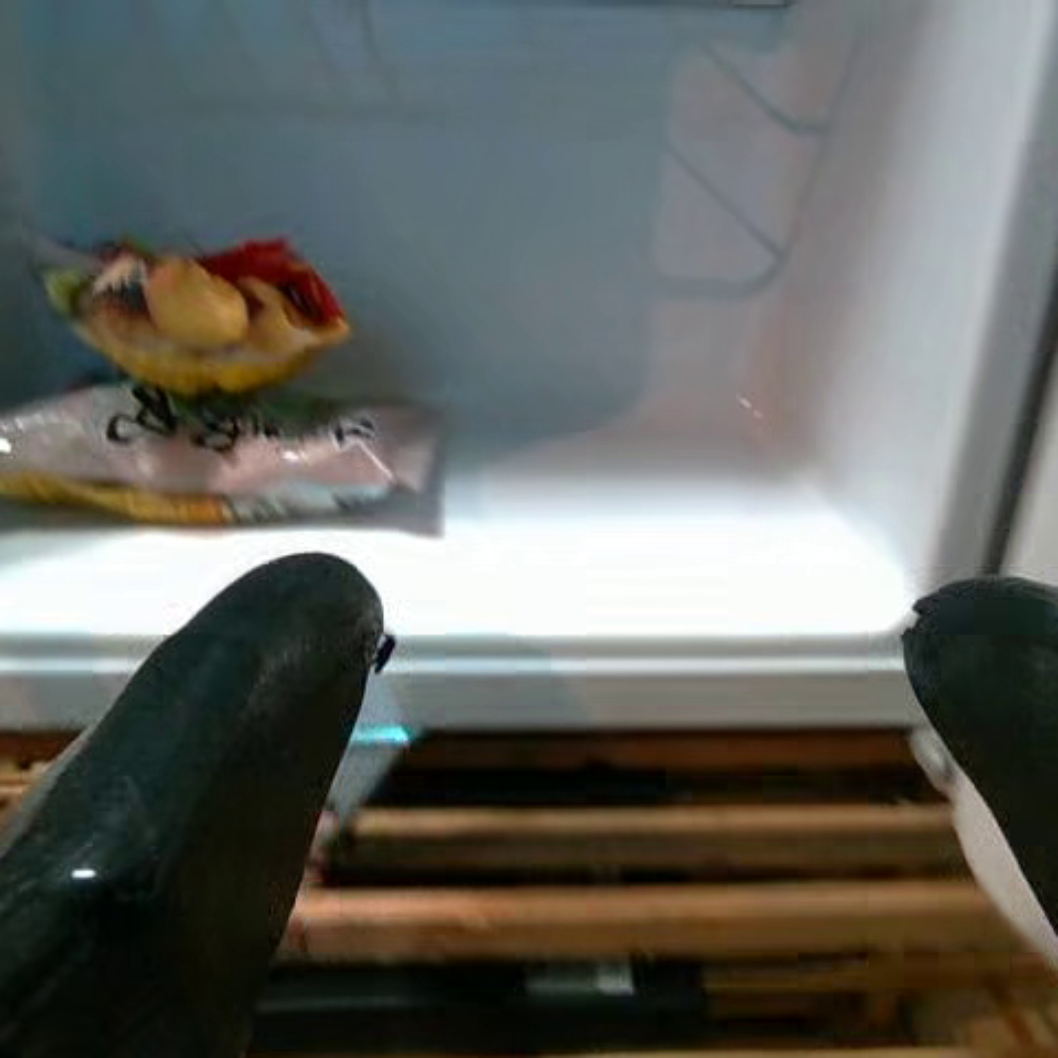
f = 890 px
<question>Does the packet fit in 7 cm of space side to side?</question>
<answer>yes</answer>
